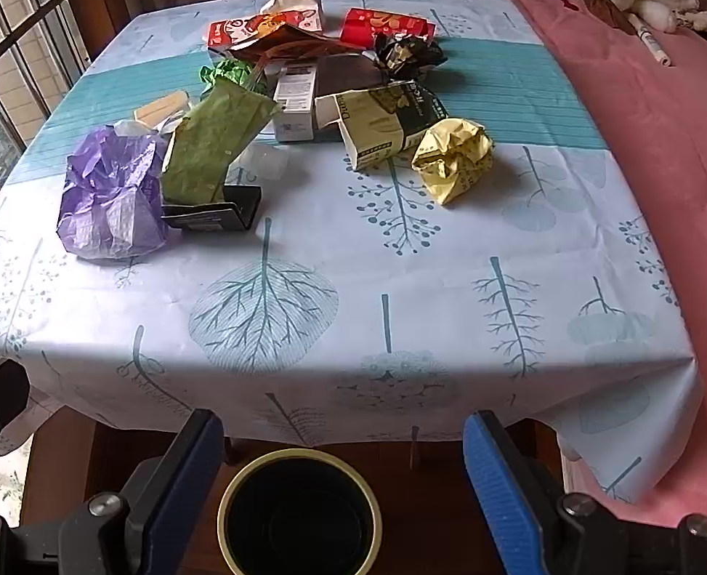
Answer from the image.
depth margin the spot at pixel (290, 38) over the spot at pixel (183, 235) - 50 mm
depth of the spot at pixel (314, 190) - 348 mm
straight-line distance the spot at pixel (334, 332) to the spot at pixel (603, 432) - 250 mm
